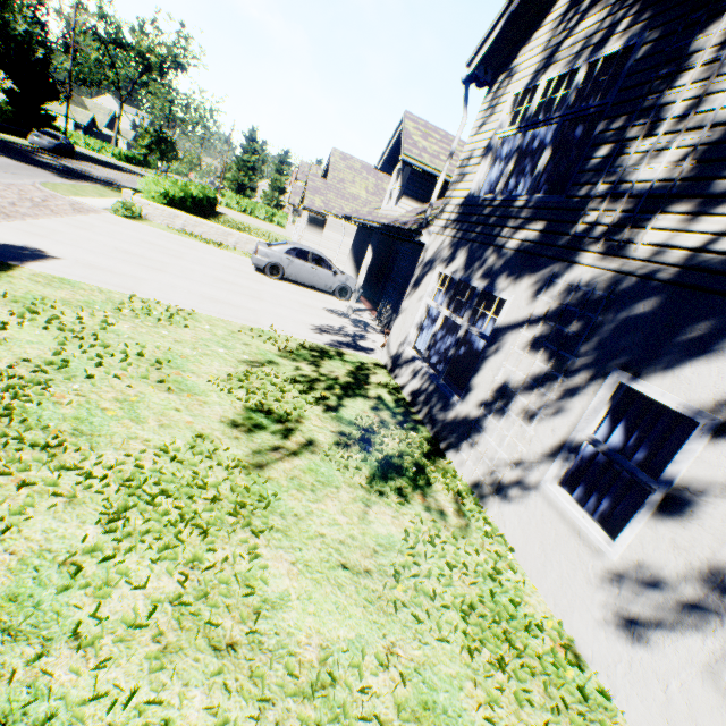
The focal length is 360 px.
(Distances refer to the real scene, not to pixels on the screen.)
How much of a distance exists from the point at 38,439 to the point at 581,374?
229 inches

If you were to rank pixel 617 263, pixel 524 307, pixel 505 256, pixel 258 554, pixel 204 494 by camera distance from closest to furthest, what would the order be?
1. pixel 258 554
2. pixel 204 494
3. pixel 617 263
4. pixel 524 307
5. pixel 505 256

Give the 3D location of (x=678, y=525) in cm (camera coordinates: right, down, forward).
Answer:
(268, 138, 308)

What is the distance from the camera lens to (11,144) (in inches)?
1035

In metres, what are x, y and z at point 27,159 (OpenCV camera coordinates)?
(-20.47, -12.44, 22.17)

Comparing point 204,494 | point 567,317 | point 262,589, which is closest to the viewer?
point 262,589

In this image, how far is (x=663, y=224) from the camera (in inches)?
149

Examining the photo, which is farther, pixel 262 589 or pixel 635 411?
pixel 635 411

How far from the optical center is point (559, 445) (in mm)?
4301

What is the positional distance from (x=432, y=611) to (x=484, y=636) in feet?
1.64

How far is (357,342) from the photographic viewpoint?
10.8 metres

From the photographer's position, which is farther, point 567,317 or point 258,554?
point 567,317

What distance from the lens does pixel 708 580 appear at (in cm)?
283

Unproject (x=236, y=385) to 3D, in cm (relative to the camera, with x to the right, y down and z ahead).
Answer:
(-206, 36, 590)

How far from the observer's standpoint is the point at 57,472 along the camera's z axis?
3363 millimetres

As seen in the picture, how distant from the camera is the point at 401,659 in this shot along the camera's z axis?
2910 mm

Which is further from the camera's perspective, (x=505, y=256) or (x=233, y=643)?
(x=505, y=256)

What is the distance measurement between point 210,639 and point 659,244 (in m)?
5.39

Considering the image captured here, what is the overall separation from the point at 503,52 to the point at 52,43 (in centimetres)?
4510

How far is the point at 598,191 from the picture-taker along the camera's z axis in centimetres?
462

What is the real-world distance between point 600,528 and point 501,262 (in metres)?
4.12

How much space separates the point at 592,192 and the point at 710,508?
3823 mm

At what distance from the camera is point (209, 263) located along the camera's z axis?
13430mm
